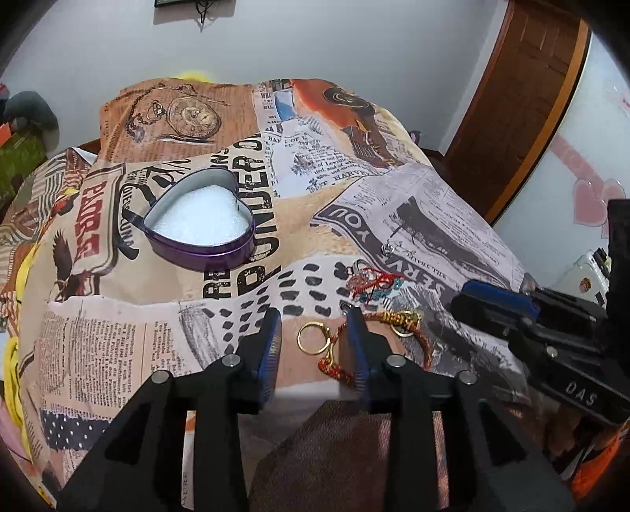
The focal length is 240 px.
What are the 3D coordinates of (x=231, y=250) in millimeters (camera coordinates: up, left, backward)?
(4, 66, -182)

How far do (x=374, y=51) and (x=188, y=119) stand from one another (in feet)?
4.41

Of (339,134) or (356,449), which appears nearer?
(356,449)

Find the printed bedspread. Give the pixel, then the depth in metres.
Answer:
(118, 335), 0.127 metres

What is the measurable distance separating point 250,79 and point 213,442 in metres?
1.46

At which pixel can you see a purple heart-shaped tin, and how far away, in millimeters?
(201, 233), 186 millimeters

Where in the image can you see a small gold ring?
(310, 336)

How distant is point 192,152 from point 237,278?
0.33m

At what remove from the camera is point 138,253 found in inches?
7.29

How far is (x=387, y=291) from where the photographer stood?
168 millimetres

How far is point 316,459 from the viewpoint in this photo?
0.08 meters

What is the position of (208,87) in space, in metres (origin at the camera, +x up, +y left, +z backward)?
(0.459, 0.291, -0.494)

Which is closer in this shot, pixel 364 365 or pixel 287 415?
pixel 364 365

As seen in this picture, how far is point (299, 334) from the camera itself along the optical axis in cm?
13.4

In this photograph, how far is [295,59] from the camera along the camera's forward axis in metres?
1.01

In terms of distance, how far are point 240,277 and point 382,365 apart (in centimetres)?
14.7

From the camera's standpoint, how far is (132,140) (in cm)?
32.5

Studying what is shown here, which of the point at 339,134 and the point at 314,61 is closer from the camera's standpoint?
the point at 339,134

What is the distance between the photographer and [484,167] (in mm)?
1485

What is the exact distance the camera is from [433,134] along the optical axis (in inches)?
69.98
